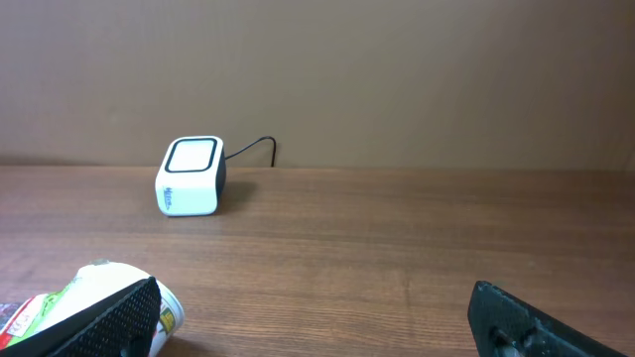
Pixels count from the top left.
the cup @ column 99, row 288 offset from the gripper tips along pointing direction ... 10.8 cm
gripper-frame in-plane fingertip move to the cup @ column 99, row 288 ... left: 16.0 cm, down: 10.2 cm
